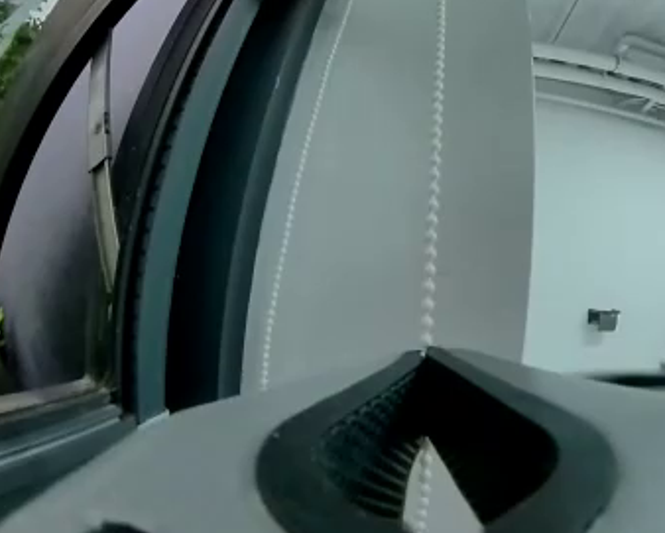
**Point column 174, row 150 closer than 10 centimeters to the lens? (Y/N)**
N

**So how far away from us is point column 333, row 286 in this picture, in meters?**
0.242 meters

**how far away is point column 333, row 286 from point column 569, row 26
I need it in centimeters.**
210.1 centimeters

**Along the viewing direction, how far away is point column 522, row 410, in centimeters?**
6.2 centimeters

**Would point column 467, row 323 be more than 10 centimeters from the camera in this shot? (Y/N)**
Y

